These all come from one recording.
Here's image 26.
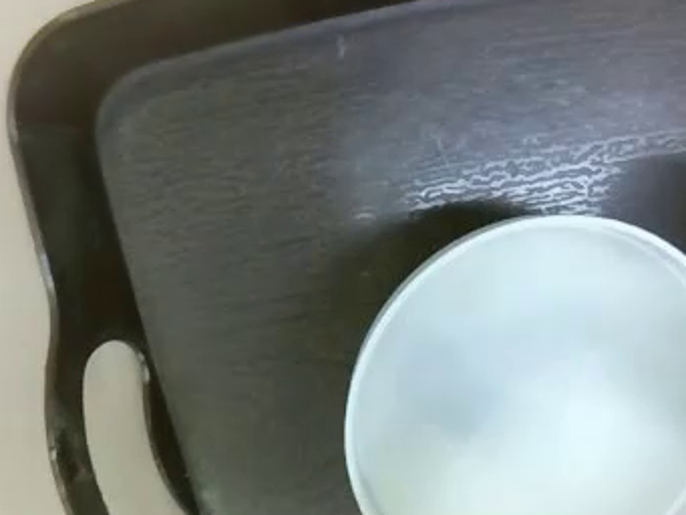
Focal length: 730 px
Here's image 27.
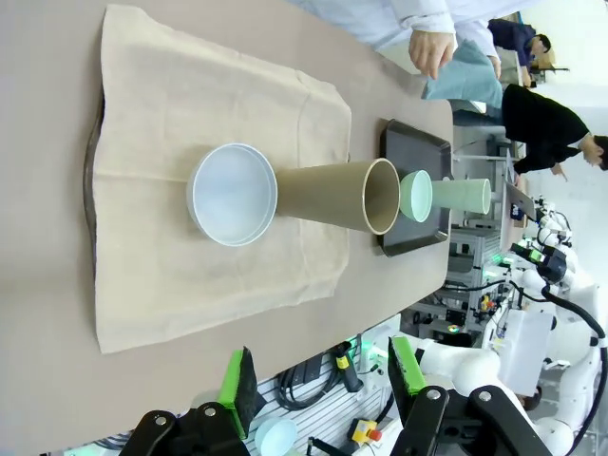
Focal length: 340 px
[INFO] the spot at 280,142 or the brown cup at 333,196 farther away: The spot at 280,142.
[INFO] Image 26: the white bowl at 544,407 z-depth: 22.2 centimeters.
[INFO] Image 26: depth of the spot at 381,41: 21.7 centimeters.
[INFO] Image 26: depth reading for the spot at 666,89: 22.2 centimeters.
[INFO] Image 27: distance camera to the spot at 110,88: 28.6 centimeters.
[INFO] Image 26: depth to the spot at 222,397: 22.9 centimeters.
